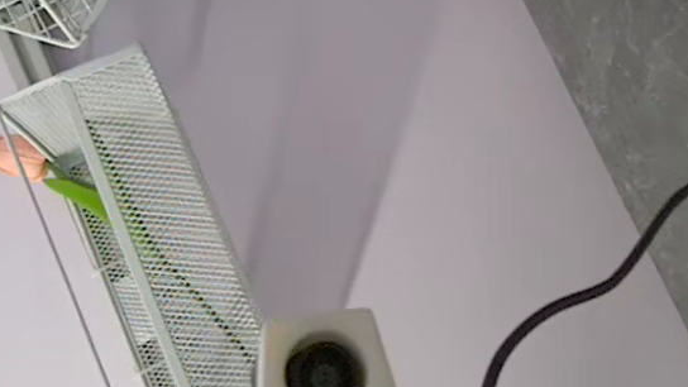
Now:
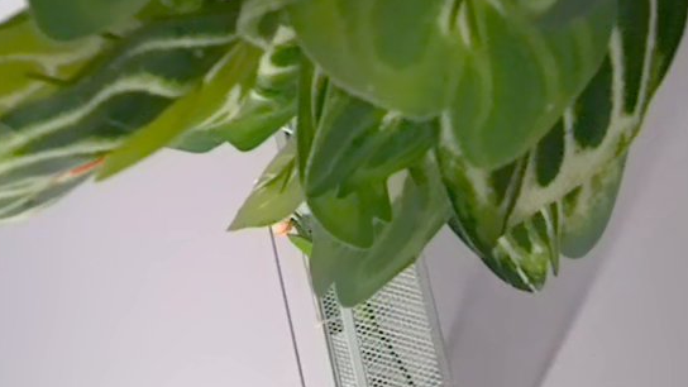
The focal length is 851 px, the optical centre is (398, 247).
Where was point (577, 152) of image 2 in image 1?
out of view
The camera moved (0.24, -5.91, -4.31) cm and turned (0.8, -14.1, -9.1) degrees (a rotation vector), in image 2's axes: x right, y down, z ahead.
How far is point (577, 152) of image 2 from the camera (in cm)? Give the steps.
Same point in image 1: out of view, so can't triangulate
Depth by eye ≈ 15.5 cm
